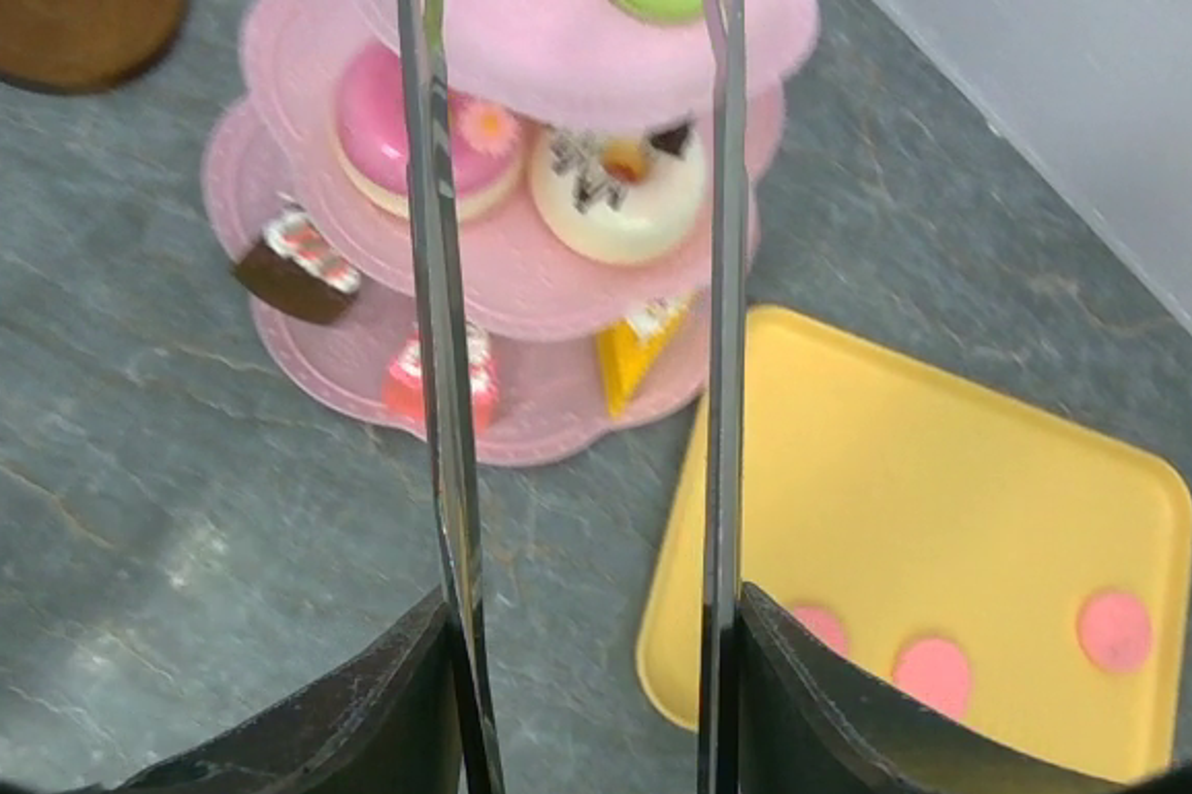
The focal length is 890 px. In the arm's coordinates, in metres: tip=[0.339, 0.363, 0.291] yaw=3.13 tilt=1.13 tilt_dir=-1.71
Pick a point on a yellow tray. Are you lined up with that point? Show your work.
Yellow tray: pixel (949, 514)
Going straight down, the gripper lands at: (451, 668)
Offset right in the image: about 0.265 m
Offset up in the image: about 0.082 m
Image right, in the arm's axes = (cos(yaw), sin(yaw)) = (cos(3.13), sin(3.13)) = (-1.000, 0.012)
Image up, in the arm's axes = (-sin(yaw), cos(yaw)) = (-0.012, -1.000)
Move = offset right * image right + offset up * image up = 0.265 * (-1.000, 0.012) + 0.082 * (-0.012, -1.000) = (-0.266, -0.079) m
New position = tip + move = (0.339, 0.363) + (-0.266, -0.079) = (0.073, 0.284) m
Distance to move = sqrt((-0.266)^2 + (-0.079)^2) = 0.277 m
Lined up (within 0.02 m)? 0.277 >= 0.02, so no
